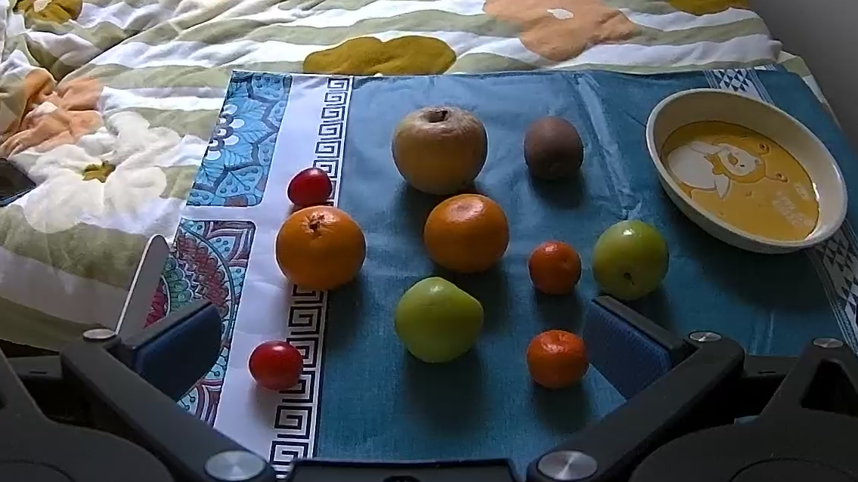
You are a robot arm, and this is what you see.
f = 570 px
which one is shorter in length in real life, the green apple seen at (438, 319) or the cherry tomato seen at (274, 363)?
the cherry tomato
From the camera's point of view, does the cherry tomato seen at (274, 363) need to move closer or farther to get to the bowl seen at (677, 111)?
farther
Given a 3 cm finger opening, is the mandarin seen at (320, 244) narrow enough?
no
